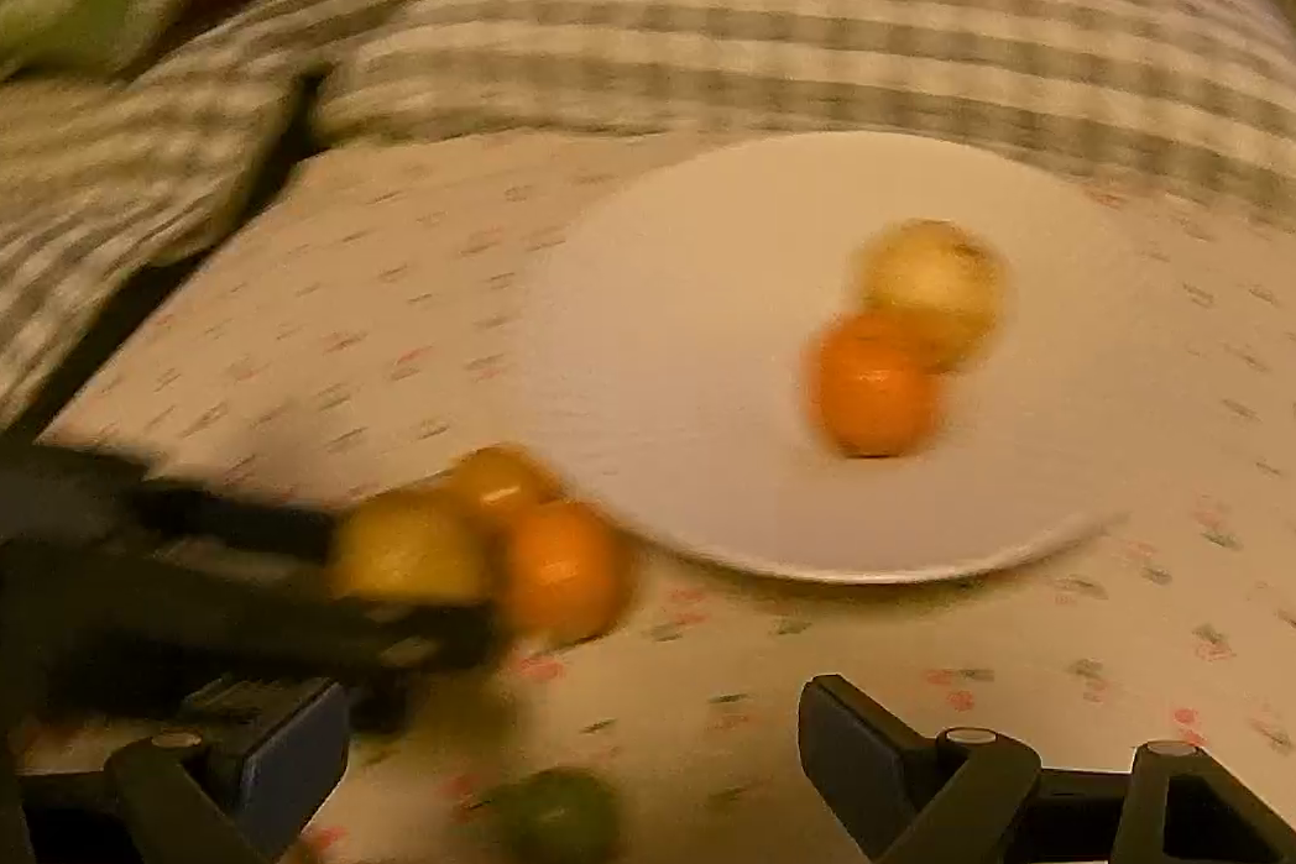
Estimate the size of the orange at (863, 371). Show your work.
True span ≈ 4.3 cm
Opposite edges: (839, 319), (902, 452)
Span in pixels = √((902 − 839)² + (452 − 319)²) = 147 px
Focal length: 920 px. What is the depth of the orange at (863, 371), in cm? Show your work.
Depth = focal length × true span ÷ span in pixels = 920 × 4.3 ÷ 147 = 26.9 cm
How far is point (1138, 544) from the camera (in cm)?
24.0
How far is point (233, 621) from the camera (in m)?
0.154
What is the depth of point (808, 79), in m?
0.389
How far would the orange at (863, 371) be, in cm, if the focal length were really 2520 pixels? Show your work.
Depth = focal length × true span ÷ span in pixels = 2520 × 4.3 ÷ 147 = 73.7 cm
